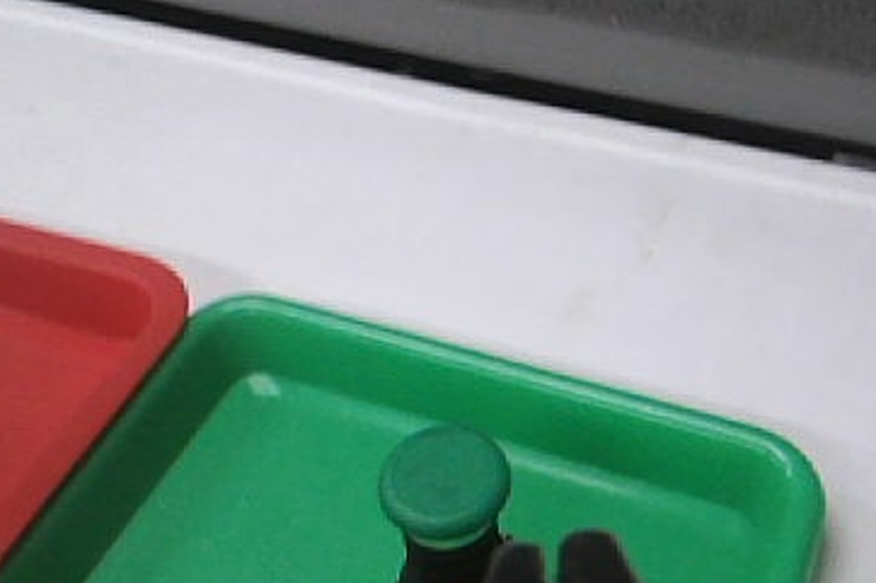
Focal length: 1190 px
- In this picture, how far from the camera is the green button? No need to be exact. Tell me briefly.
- Somewhere near 0.34 meters.
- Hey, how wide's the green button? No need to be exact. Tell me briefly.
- Around 0.04 meters, I'd say.
